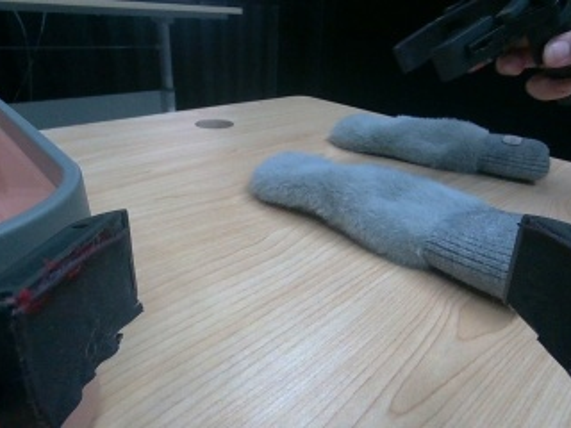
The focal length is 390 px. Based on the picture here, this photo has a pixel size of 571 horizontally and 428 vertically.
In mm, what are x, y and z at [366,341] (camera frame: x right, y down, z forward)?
(38, 60, 181)

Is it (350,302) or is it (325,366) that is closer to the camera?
(325,366)

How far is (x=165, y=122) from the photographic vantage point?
51.1cm

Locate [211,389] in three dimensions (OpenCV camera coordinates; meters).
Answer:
(-0.029, 0.069, 0.152)

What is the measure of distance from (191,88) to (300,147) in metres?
1.582

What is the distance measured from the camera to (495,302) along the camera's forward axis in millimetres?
211

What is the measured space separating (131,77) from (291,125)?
1.482 m

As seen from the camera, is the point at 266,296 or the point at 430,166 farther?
the point at 430,166

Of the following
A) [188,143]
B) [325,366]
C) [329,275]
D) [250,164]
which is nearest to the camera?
[325,366]

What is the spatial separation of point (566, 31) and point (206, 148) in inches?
12.69

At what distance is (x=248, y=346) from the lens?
0.174 m

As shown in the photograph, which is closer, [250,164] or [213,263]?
[213,263]

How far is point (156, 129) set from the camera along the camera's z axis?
1.557ft

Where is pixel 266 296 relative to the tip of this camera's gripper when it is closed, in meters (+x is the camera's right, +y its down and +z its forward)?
(-0.019, 0.036, 0.092)

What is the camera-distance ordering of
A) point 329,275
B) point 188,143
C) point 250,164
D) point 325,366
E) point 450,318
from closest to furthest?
point 325,366
point 450,318
point 329,275
point 250,164
point 188,143

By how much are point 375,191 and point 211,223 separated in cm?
11.5

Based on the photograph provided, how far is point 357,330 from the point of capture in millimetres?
187

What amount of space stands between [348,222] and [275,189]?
6.6 cm

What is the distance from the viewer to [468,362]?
171 mm

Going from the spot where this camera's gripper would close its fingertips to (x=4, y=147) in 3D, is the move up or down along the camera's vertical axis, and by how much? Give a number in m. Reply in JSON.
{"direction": "up", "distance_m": 0.040}

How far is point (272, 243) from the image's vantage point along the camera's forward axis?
253mm

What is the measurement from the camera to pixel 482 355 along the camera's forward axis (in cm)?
17.6

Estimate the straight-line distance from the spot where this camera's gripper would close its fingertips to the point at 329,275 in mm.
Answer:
117

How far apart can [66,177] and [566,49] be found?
0.301 metres

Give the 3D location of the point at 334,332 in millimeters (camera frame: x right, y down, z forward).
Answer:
(23, 56, 184)

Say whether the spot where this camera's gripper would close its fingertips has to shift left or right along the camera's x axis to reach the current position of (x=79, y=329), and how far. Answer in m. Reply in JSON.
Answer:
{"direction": "left", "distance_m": 0.044}

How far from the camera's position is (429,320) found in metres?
0.195
